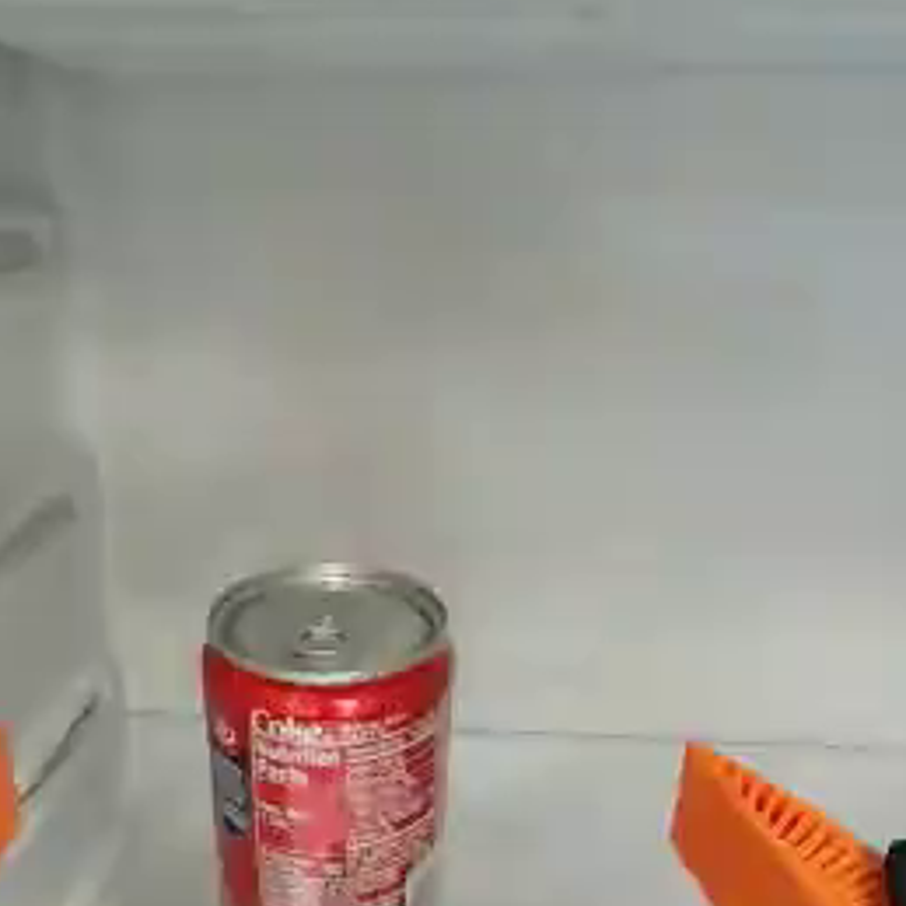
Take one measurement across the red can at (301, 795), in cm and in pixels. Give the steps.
Real size: about 5.1 cm
Endpoints: (215, 795), (442, 795)
Size in the image = 442 - 215 = 227 px
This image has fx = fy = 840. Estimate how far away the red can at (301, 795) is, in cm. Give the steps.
Distance from the camera = focal length * real size / size in the image = 840 * 5.1 / 227 = 18.9 cm
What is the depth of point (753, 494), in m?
0.302
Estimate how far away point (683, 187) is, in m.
0.268
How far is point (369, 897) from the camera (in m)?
0.189
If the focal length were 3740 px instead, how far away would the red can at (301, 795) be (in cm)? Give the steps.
Distance from the camera = focal length * real size / size in the image = 3740 * 5.1 / 227 = 84.0 cm
